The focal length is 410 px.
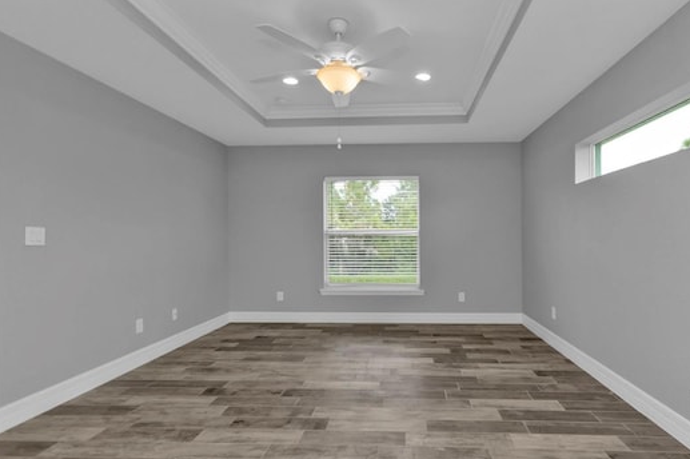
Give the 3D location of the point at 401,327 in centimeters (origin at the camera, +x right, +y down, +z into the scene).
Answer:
(74, 128, 526)

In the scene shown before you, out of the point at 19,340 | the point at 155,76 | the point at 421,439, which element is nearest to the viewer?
the point at 421,439

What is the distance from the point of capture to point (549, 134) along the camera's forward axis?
14.2ft

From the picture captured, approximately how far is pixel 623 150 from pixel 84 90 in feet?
13.7

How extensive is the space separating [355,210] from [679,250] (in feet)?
12.9

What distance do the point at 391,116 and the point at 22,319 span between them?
3.71 m

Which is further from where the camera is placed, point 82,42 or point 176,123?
point 176,123

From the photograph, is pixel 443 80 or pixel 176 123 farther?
pixel 176 123

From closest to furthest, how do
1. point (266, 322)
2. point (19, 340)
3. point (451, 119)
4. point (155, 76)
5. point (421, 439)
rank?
1. point (421, 439)
2. point (19, 340)
3. point (155, 76)
4. point (451, 119)
5. point (266, 322)

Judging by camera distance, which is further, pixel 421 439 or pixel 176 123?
pixel 176 123

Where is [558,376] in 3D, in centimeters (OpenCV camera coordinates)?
(177, 122, 324)

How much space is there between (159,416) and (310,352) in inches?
66.2

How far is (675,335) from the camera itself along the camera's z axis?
2.22 meters

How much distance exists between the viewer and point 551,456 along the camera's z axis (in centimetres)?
204

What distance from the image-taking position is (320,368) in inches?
144

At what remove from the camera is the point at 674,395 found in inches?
86.9

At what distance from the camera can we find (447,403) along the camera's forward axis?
9.09 feet

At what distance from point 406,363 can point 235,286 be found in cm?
302

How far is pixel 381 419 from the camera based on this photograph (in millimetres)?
2569

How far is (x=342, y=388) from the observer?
3139mm

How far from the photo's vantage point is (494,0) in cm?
255

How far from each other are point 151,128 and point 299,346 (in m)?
2.64

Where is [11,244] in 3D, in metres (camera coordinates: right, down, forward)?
(-2.07, 0.10, 2.76)
